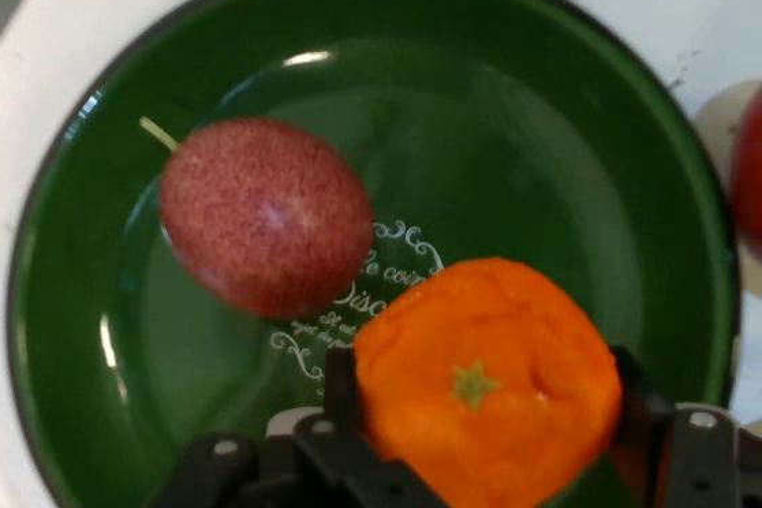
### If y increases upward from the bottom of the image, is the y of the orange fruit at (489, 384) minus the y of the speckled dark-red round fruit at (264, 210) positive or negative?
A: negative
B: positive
A

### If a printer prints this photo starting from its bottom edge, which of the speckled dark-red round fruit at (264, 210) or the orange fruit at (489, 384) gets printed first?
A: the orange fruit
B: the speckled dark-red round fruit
A

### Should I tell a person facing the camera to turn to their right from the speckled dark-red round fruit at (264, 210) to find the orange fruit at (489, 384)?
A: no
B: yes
A

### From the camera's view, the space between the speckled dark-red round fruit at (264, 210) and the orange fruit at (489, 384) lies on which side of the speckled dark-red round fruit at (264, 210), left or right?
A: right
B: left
A

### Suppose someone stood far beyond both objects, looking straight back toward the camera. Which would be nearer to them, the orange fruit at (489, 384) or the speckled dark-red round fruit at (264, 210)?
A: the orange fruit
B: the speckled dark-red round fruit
B

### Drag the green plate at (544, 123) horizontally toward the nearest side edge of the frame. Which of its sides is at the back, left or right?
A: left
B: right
A

